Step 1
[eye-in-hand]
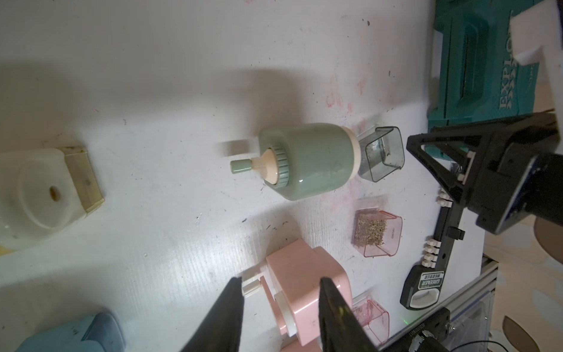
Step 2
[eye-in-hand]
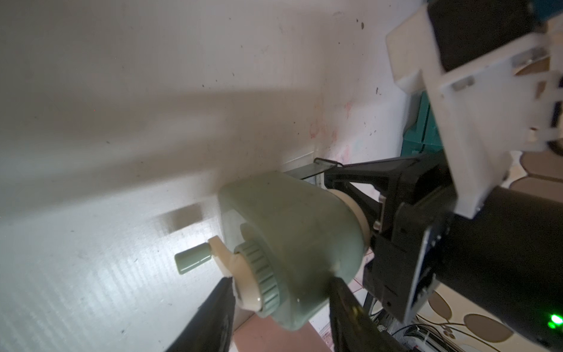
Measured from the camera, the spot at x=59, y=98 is 8.3 cm away.
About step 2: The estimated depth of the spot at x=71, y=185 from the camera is 9.3 cm.
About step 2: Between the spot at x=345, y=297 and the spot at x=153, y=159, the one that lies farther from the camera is the spot at x=153, y=159.
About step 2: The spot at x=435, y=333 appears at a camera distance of 62.7 cm.
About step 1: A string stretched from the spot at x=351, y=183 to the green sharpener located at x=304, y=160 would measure 15.1 cm.
